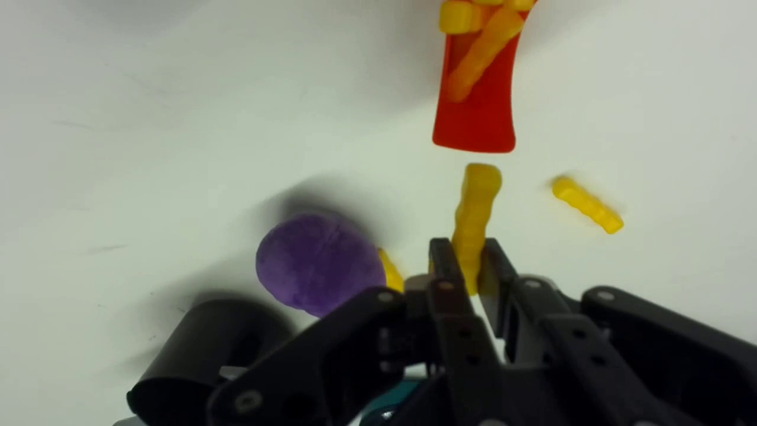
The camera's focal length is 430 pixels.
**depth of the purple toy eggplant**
26.6 centimetres

